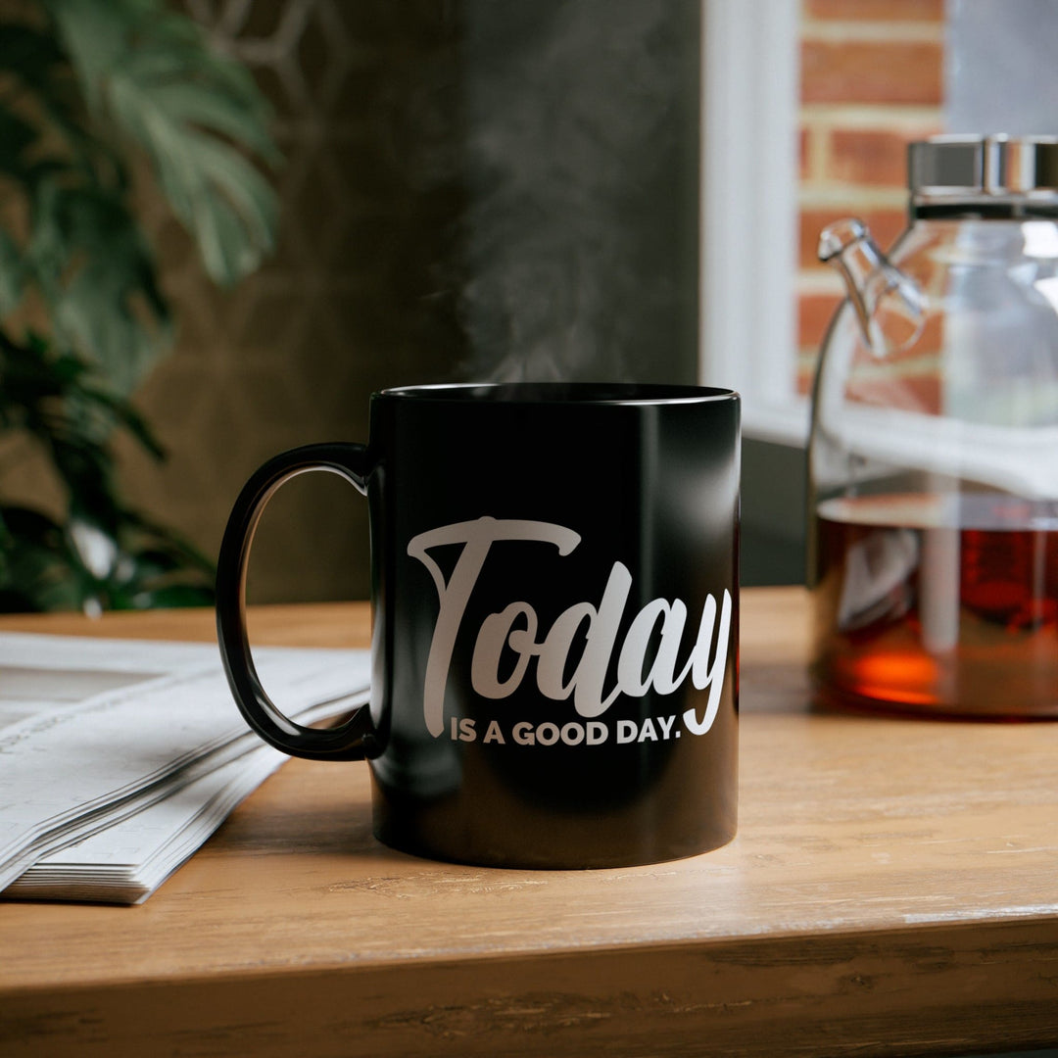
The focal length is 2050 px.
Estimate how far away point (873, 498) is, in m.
0.57
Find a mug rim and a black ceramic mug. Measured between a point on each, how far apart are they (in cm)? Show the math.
Mug rim: at (558, 392), depth ≈ 48.1 cm
Black ceramic mug: at (534, 620), depth ≈ 41.5 cm
Difference across the image ≈ 5.1 cm
Depth difference = 48.1 - 41.5 = 6.6 cm
Straight-line distance = √(difference across the image² + depth difference²) = √(5.1² + 6.6²) = 8.3 cm
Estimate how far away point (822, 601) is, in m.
0.57
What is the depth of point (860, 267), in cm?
56.8
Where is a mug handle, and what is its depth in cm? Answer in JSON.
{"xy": [236, 605], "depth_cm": 44.0}
